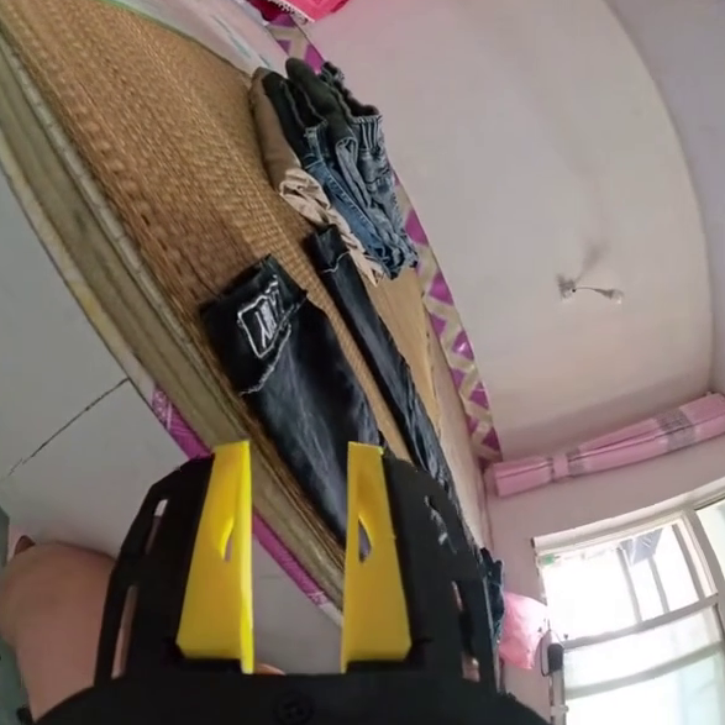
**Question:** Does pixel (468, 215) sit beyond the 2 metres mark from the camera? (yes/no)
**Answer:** yes

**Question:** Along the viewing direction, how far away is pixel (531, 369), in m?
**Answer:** 3.54

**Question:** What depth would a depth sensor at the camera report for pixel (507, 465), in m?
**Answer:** 3.75

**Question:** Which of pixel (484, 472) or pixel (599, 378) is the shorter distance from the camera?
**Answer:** pixel (599, 378)

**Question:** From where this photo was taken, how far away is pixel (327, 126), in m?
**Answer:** 0.67

